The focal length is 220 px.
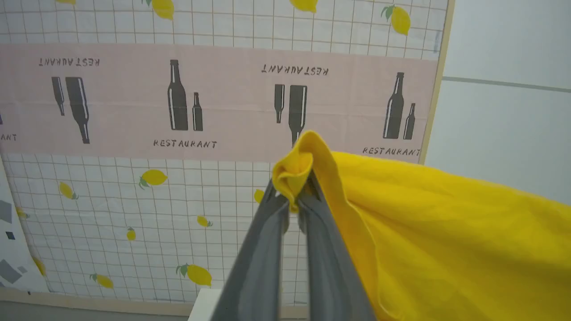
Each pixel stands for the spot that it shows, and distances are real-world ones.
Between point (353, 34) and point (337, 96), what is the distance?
0.530 feet

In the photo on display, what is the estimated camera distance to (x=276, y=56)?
1.844ft

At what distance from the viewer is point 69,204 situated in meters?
0.633

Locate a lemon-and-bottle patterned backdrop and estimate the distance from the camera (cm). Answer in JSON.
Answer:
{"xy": [133, 133], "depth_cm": 58.8}

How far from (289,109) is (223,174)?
0.268 meters

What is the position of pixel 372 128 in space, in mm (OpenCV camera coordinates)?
(252, -68, 631)

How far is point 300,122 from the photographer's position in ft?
2.008

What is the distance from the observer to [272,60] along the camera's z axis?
0.564 metres

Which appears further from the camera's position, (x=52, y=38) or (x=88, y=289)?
(x=88, y=289)

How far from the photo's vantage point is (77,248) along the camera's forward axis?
0.677 m

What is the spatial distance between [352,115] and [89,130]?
73.2 centimetres

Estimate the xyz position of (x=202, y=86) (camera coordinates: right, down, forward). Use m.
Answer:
(-0.218, -0.173, 0.568)

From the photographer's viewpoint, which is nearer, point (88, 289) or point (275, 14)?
point (275, 14)

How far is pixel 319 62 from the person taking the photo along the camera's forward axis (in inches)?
22.58

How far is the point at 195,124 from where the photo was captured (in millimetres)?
593

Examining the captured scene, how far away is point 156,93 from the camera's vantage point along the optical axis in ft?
1.853

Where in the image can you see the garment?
(446, 231)

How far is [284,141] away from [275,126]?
51 millimetres
